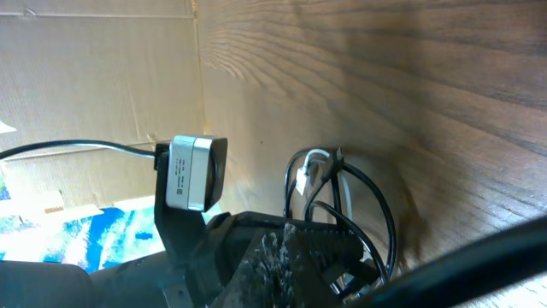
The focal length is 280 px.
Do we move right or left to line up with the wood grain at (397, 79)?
right
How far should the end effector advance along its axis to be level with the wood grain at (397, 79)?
~8.6 centimetres
